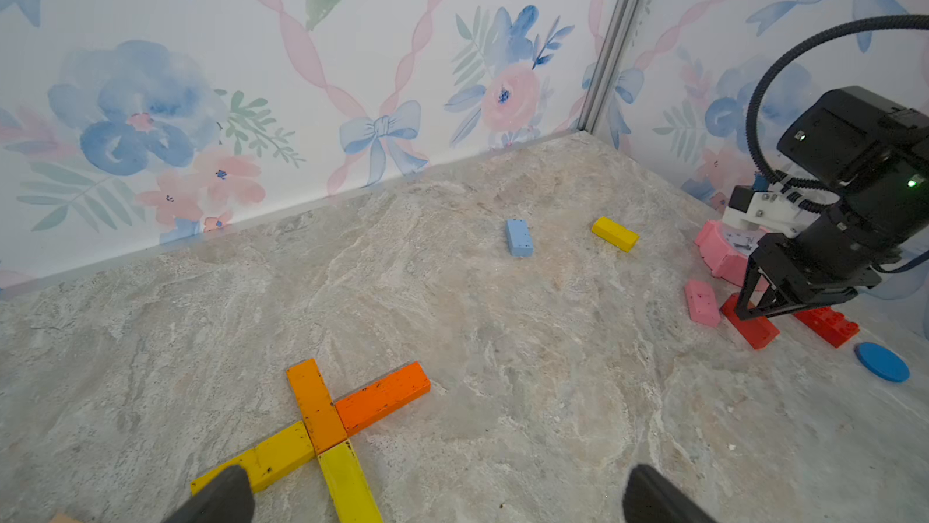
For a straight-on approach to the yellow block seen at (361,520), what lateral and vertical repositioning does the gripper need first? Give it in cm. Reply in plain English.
To point right at the yellow block seen at (361,520), I need to shift 6.1 centimetres left and 21.6 centimetres down.

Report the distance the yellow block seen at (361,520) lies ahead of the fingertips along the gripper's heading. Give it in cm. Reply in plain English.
The approach-axis offset between the TCP and the yellow block seen at (361,520) is 12.0 centimetres.

